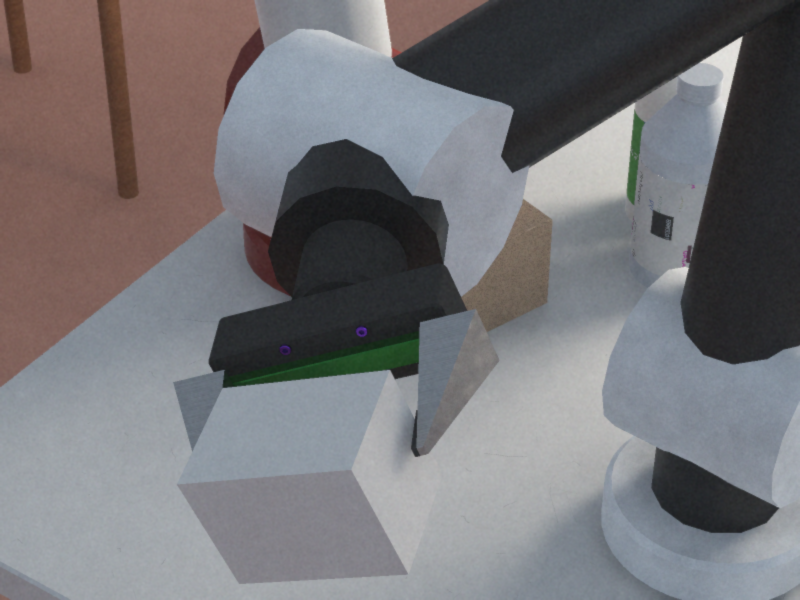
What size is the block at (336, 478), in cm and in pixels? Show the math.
Physical span ≈ 10.0 cm
Edges: (184, 495), (439, 467)
Apparent span = √((439 - 184)² + (495 - 467)²) = 257 px
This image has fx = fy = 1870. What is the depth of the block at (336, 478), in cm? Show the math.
Depth = focal length × physical span / apparent span = 1870 × 10.0 / 257 = 72.8 cm
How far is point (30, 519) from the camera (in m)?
1.133
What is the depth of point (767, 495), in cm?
101.6
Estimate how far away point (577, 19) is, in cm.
85.3
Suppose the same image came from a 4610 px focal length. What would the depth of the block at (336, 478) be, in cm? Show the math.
Depth = focal length × physical span / apparent span = 4610 × 10.0 / 257 = 179.4 cm
